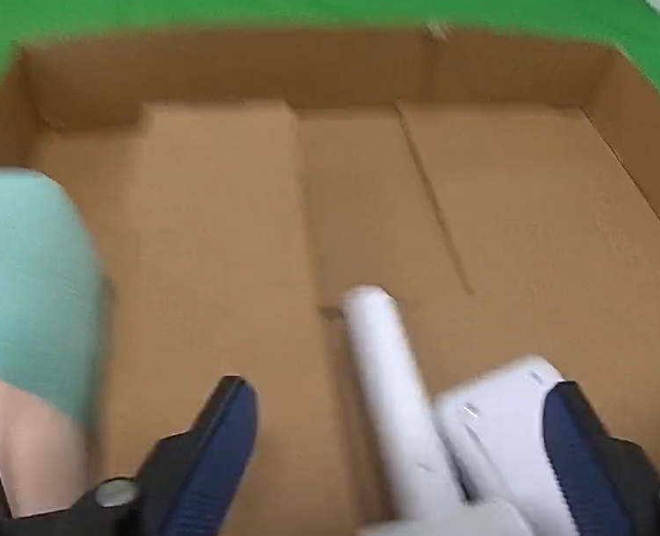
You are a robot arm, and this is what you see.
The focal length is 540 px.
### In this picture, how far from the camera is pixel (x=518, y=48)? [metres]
0.379 metres

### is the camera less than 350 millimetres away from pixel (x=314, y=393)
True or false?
true

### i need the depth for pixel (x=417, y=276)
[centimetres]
30.3 centimetres

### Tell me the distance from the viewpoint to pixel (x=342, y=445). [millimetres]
169 millimetres

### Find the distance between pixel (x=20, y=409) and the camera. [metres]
0.139 metres

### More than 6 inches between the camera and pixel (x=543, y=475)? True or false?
true

